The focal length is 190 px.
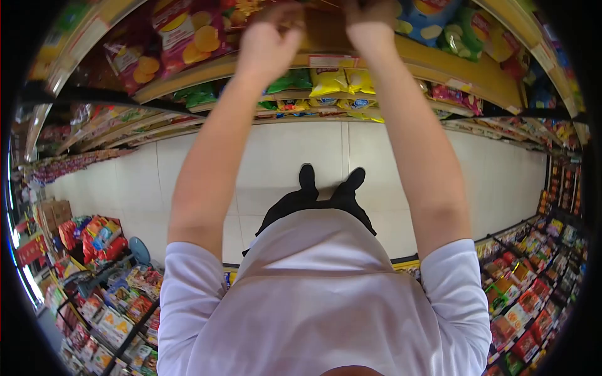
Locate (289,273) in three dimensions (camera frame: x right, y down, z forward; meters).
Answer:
(-0.019, 0.123, 0.256)

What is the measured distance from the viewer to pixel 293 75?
506mm

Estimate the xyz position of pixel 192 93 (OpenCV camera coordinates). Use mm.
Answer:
(-336, -289, 470)

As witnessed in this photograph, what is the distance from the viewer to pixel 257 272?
0.276 metres

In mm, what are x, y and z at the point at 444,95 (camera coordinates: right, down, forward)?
(470, -307, 453)

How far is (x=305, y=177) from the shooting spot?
1.349 meters

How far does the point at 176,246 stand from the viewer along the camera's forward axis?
0.682ft

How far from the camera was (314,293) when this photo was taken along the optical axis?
8.54 inches

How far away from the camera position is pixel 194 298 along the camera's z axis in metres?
0.176

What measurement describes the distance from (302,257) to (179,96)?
1.992 feet

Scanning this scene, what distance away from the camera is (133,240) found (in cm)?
157.0

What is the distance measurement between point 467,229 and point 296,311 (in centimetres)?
26.1

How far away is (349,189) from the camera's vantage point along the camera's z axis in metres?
1.275

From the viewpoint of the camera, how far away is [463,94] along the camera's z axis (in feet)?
1.381
